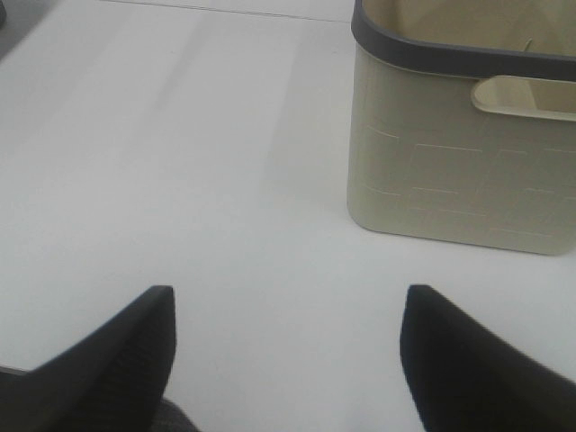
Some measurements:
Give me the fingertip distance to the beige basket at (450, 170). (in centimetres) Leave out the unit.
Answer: 26.0
